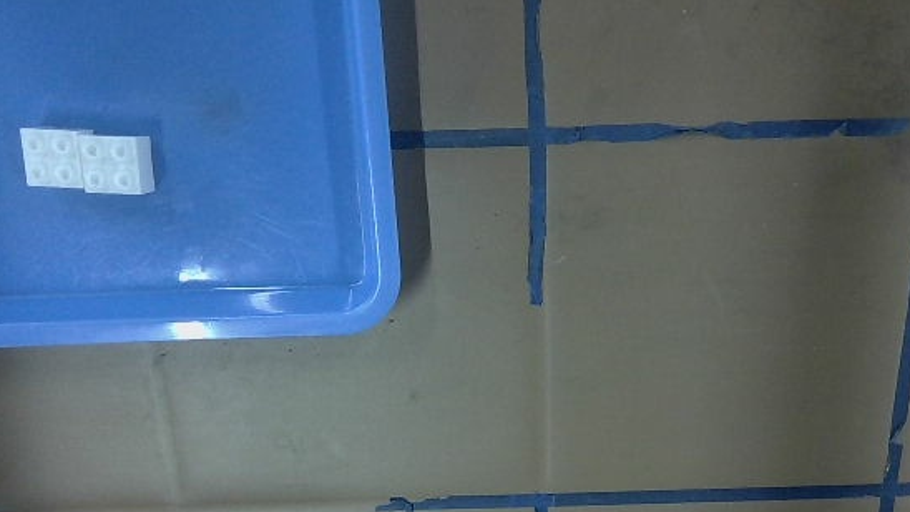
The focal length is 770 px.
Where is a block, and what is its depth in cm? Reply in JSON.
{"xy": [117, 163], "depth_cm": 43.6}
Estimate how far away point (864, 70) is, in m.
0.443
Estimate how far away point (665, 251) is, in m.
0.475
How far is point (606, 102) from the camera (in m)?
0.447
